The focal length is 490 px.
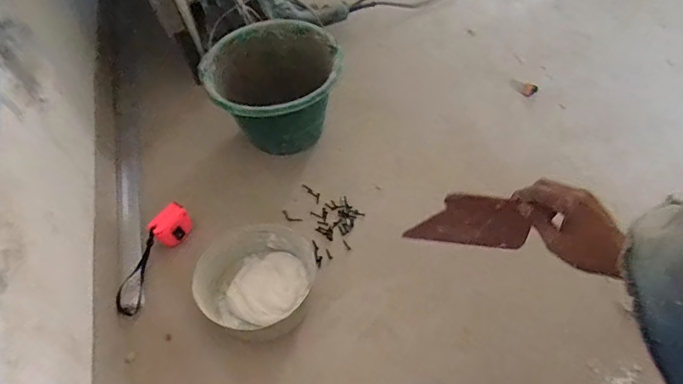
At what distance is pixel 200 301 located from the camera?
29.82 inches

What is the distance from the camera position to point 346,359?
766mm

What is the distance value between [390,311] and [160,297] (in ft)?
1.289

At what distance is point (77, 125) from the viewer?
868mm

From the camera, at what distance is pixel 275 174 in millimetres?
1013

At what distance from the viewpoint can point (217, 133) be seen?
1.055 meters

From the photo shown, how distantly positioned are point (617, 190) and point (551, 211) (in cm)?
49.0

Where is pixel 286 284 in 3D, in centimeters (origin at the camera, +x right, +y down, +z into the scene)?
(-9.1, 15.2, 81.0)

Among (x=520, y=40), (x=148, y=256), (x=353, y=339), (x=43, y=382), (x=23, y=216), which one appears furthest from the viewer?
(x=520, y=40)

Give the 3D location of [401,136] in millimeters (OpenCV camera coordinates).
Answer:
(124, -114, 1010)

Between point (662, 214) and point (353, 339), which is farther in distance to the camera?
point (353, 339)

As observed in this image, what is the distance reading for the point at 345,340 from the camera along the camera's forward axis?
78.4 centimetres

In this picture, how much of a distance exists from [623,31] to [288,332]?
3.202ft

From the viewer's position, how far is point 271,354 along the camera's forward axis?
0.758 m

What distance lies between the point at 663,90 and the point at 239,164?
0.976 metres

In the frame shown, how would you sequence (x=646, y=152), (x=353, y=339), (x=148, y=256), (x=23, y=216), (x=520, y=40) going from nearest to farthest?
1. (x=23, y=216)
2. (x=353, y=339)
3. (x=148, y=256)
4. (x=646, y=152)
5. (x=520, y=40)

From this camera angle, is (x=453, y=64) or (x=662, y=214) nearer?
(x=662, y=214)

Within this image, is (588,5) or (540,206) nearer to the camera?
(540,206)

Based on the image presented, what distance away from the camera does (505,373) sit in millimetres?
745

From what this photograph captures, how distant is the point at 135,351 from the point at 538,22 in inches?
44.94

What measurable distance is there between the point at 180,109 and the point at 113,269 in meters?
0.376

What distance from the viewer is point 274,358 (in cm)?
75.5

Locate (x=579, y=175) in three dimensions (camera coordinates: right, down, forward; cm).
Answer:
(46.8, -3.3, 96.6)
